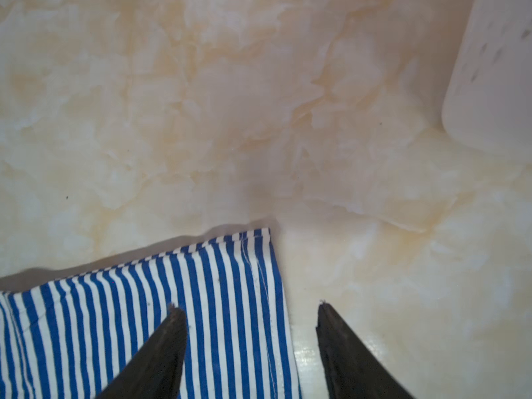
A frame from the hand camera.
- the striped cloth at (48, 341) up/down from approach axis (gripper frame): 6.7 cm down
- gripper advance to level with the striped cloth at (48, 341): 3.3 cm
- lateral move to align with the striped cloth at (48, 341): 13.7 cm to the left
